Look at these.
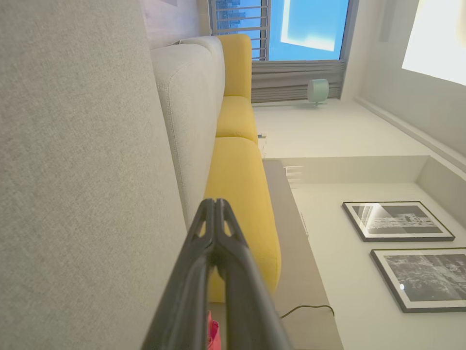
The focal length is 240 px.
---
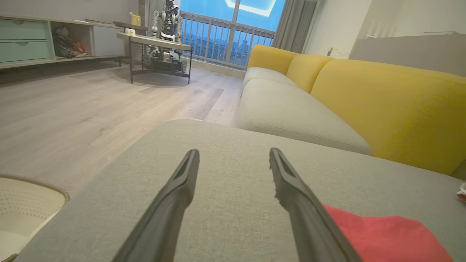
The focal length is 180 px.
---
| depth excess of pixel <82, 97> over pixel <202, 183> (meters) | 0.97 |
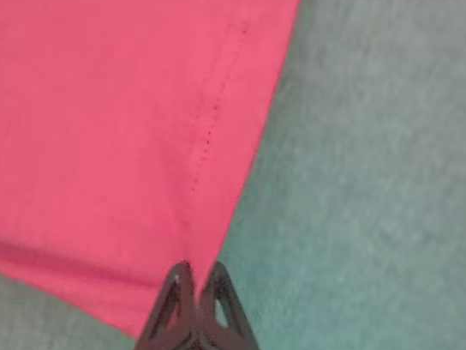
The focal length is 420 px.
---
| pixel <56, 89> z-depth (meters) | 0.14 |
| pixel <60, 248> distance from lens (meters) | 0.13 |
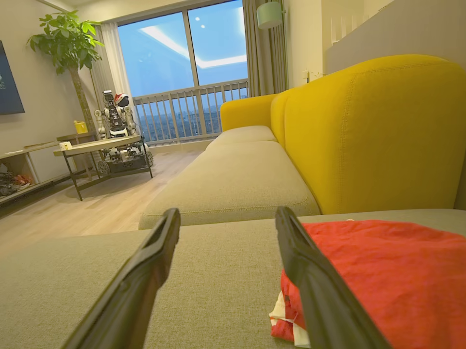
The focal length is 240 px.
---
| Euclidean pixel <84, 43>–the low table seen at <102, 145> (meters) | 1.93 |
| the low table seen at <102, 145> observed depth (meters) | 1.83 |
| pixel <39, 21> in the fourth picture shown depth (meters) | 2.50 |
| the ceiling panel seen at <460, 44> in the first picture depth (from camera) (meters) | 1.77 |
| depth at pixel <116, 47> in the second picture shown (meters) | 1.95 |
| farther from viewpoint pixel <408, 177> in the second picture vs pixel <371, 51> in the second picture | pixel <371, 51> in the second picture |
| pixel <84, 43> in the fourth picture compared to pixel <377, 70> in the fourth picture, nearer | pixel <377, 70> in the fourth picture |
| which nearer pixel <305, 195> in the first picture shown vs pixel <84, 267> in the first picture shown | pixel <84, 267> in the first picture shown |
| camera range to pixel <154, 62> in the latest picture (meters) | 3.24 |
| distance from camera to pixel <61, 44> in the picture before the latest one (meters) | 0.14 |
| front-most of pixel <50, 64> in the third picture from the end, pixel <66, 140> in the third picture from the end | pixel <66, 140> in the third picture from the end |
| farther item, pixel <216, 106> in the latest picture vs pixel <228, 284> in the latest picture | pixel <216, 106> in the latest picture |
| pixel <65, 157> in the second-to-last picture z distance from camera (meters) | 0.14 |
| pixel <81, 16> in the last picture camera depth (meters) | 2.98 |
